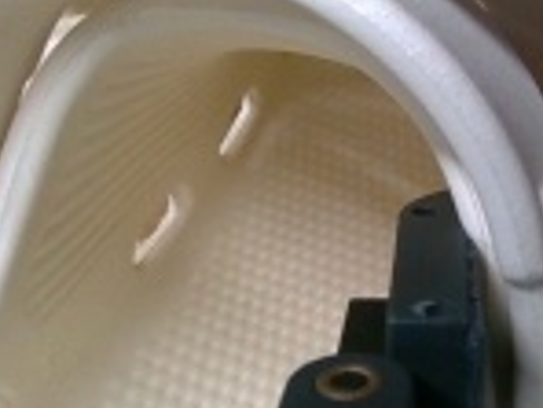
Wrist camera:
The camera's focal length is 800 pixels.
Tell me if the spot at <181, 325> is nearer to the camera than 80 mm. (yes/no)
no
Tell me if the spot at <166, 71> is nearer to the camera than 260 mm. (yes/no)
yes
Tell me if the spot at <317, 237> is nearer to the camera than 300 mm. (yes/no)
yes
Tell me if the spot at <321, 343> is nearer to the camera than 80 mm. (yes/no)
no
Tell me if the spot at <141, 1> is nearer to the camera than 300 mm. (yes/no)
yes
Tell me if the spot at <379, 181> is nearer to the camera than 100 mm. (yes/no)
no
